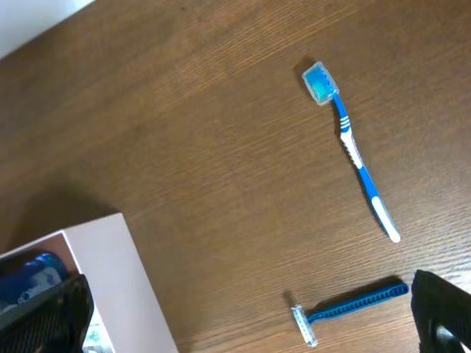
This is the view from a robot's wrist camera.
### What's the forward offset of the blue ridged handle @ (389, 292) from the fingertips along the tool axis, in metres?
Around 0.164 metres.

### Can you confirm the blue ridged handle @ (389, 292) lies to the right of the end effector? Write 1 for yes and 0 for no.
1

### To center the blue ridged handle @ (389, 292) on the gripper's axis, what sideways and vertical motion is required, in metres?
0.142 metres to the right, then 0.162 metres down.

